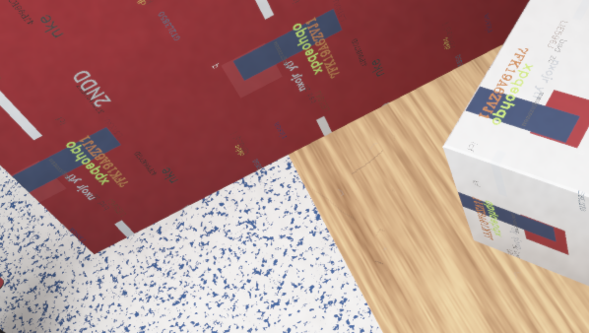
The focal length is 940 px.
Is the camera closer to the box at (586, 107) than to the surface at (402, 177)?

yes

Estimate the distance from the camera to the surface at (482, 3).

approx. 450 millimetres

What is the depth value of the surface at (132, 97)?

approx. 414 millimetres

